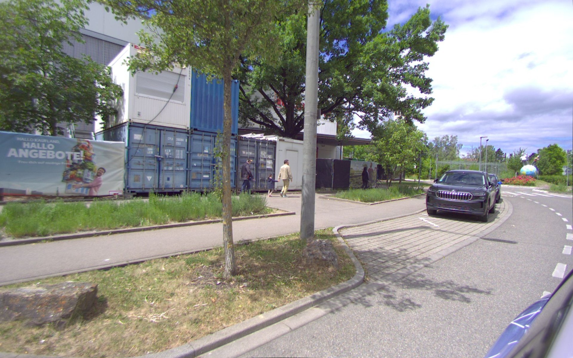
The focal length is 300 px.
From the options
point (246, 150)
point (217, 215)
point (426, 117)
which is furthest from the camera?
point (426, 117)

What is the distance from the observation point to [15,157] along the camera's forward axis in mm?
8942

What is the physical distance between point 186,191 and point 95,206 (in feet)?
19.1

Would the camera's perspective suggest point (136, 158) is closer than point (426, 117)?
Yes

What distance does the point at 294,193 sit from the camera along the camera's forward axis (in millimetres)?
15905

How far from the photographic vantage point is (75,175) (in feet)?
32.7

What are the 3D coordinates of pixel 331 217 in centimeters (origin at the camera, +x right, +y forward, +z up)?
(143, 868, -117)

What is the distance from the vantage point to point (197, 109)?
12881mm

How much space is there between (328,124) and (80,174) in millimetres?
31436

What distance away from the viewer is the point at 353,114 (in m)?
20.7

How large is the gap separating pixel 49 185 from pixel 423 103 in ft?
63.3

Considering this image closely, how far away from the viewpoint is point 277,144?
1593 centimetres

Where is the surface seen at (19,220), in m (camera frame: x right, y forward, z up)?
(-4.59, 5.17, -0.75)

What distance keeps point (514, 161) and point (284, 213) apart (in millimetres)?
67028

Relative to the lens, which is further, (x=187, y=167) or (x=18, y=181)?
(x=187, y=167)

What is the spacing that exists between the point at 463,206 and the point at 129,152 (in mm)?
11795

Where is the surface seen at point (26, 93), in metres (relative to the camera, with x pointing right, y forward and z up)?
(-9.25, 10.69, 2.86)

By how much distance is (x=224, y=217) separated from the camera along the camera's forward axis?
7.44m

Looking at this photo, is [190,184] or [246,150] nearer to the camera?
[190,184]

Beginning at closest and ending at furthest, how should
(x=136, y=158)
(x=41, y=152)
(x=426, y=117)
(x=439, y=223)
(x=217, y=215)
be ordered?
(x=217, y=215)
(x=439, y=223)
(x=41, y=152)
(x=136, y=158)
(x=426, y=117)

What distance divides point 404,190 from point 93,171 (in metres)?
14.6

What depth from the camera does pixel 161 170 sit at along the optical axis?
39.2 feet

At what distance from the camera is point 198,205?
768cm
